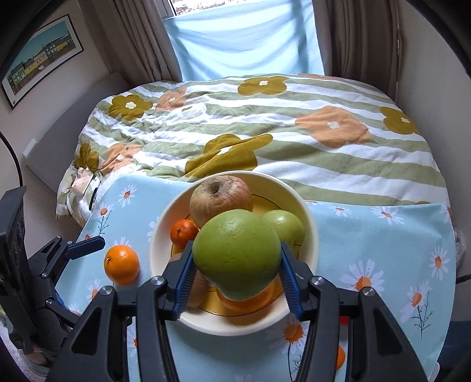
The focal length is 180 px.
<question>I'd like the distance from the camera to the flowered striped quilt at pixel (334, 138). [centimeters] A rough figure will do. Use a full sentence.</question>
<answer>Looking through the camera, the flowered striped quilt is about 51 cm away.</answer>
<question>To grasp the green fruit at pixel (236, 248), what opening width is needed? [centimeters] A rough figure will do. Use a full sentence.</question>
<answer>From the image, the width of the green fruit at pixel (236, 248) is estimated at 5 cm.</answer>
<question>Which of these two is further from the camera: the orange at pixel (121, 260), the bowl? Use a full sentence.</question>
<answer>For the orange at pixel (121, 260) versus the bowl, the deeper object is the orange.</answer>
